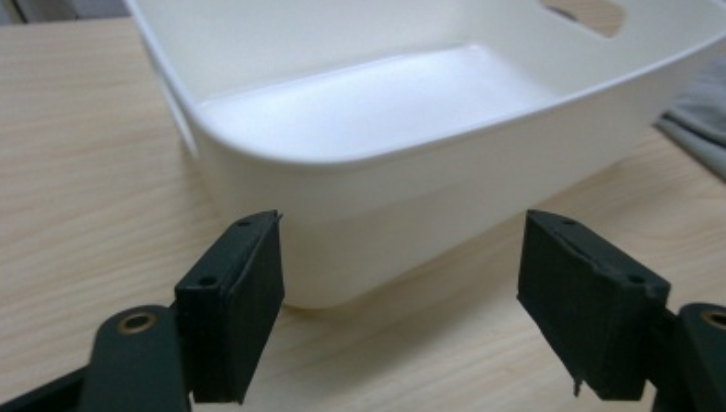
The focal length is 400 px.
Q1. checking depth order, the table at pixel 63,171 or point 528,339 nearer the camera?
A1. point 528,339

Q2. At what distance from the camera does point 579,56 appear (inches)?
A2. 11.3 inches

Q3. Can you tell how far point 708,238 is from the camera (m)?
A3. 0.223 meters

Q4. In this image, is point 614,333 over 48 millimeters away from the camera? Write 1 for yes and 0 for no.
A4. 1

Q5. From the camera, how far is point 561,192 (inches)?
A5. 9.3 inches

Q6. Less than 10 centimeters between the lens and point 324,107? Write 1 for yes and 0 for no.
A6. 0

